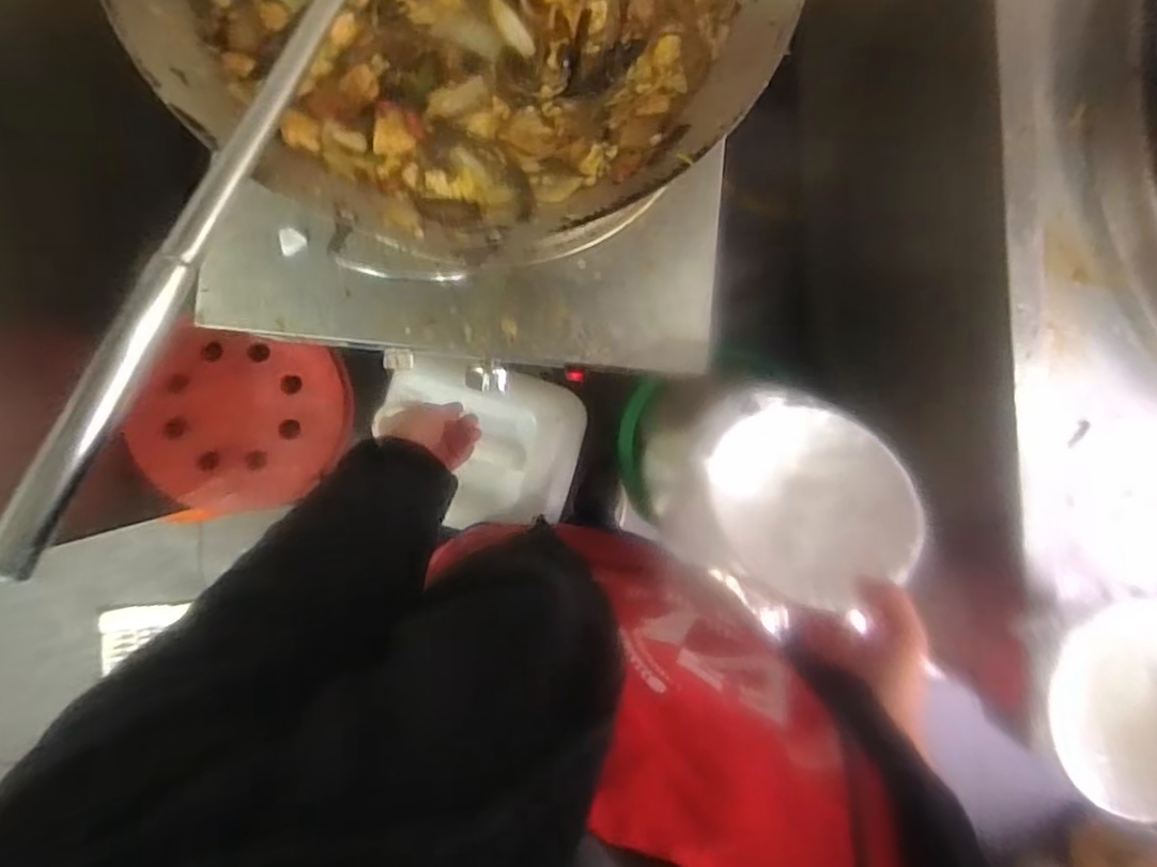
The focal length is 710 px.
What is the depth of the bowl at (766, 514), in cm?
57.4
